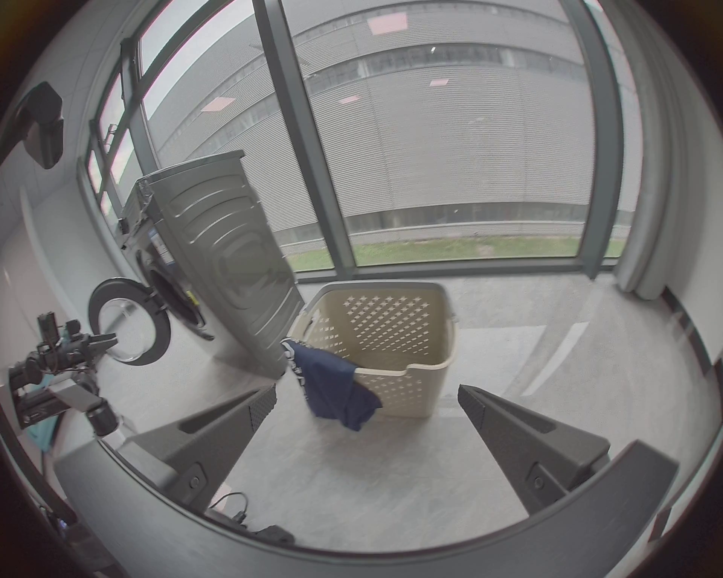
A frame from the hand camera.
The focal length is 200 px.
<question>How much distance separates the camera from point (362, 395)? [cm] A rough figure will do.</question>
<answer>The depth is 44 cm.</answer>
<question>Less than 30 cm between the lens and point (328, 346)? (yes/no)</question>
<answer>no</answer>
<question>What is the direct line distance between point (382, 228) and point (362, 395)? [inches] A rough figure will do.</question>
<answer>34 in or so.</answer>
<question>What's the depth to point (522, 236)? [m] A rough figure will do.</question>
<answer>It's about 0.88 m away.</answer>
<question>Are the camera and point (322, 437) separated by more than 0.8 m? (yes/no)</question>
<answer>no</answer>
